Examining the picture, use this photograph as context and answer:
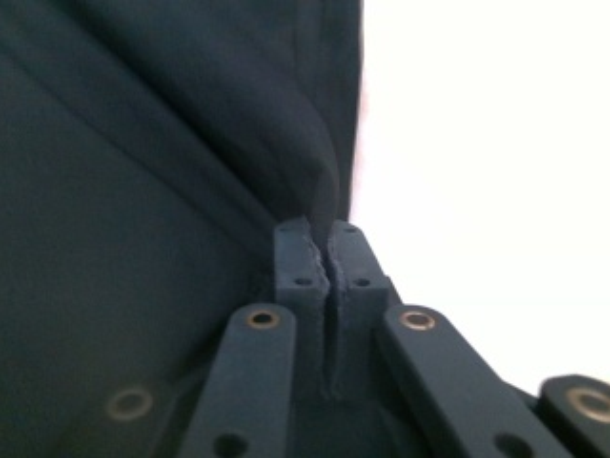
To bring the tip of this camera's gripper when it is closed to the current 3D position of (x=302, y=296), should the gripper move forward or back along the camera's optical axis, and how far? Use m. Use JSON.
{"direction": "back", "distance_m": 0.034}

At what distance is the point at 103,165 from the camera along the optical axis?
14.3 centimetres

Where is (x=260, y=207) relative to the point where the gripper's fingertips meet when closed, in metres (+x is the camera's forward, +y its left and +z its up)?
(0.033, 0.017, 0.014)

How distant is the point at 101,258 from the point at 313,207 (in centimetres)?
7.0

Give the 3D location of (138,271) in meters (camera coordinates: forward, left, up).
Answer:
(0.131, 0.054, -0.014)

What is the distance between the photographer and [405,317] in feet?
0.242

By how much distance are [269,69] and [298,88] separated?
0.52 inches

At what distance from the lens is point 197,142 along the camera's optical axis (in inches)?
5.78

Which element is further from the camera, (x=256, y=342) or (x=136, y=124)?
(x=136, y=124)

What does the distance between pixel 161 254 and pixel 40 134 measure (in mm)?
64

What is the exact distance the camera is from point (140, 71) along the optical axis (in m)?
0.155

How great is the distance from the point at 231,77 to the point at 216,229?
5.5cm

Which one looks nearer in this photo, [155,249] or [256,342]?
[256,342]

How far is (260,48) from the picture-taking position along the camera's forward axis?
16.0cm

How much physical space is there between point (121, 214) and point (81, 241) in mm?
16

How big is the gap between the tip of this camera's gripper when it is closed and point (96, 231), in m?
0.072

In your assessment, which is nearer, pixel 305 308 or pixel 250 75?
pixel 305 308

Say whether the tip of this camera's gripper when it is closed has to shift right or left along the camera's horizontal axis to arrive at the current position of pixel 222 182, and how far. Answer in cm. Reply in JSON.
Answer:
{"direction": "left", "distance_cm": 3.1}

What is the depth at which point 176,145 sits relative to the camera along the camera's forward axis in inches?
5.77

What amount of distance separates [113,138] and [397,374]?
0.131m

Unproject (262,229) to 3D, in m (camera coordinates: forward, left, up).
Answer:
(0.146, 0.015, 0.000)

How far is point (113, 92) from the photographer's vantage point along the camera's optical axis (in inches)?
5.98

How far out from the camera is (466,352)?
6.5cm

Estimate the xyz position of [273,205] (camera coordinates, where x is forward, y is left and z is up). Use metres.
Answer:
(0.145, 0.011, 0.008)

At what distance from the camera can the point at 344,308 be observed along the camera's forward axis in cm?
8.1
